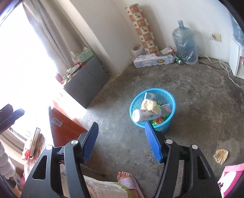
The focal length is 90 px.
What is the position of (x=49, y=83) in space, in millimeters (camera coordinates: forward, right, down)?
(1682, -1663, -390)

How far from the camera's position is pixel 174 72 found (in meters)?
0.80

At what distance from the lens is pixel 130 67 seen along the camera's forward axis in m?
1.27

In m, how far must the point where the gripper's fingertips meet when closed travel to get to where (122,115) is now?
0.68

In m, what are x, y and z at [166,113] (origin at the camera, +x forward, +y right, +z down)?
(0.475, 0.254, 0.067)

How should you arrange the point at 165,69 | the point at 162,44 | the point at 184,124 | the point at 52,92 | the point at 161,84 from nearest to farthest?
the point at 184,124
the point at 161,84
the point at 165,69
the point at 162,44
the point at 52,92

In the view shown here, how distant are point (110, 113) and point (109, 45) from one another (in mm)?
838

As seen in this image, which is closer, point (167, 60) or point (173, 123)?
point (173, 123)

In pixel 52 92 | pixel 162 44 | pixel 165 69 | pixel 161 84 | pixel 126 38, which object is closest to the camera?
pixel 161 84

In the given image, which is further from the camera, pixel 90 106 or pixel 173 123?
pixel 90 106

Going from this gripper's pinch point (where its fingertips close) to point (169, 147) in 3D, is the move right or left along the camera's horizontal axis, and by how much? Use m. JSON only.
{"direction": "right", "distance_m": 0.042}

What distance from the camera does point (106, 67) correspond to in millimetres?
1329

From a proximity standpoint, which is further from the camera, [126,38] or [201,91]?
[126,38]

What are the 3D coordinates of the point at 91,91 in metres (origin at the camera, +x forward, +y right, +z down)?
(1.157, -0.378, -0.118)

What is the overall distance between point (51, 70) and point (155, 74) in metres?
2.05

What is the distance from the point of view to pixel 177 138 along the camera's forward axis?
46.8 centimetres

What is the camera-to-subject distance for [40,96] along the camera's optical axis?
160.6 cm

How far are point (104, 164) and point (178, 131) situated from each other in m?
0.57

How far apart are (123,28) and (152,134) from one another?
1.46 m

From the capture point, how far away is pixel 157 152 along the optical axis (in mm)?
73

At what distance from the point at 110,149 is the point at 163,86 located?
2.252 feet

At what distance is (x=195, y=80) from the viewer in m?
0.63

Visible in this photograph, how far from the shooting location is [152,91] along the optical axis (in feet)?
1.75

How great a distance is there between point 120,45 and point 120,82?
545 mm

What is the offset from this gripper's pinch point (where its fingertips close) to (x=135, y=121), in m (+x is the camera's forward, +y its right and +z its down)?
(0.304, 0.068, 0.061)

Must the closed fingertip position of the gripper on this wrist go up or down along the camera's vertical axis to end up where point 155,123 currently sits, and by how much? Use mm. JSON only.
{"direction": "down", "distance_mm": 93}

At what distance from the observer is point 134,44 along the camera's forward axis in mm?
1279
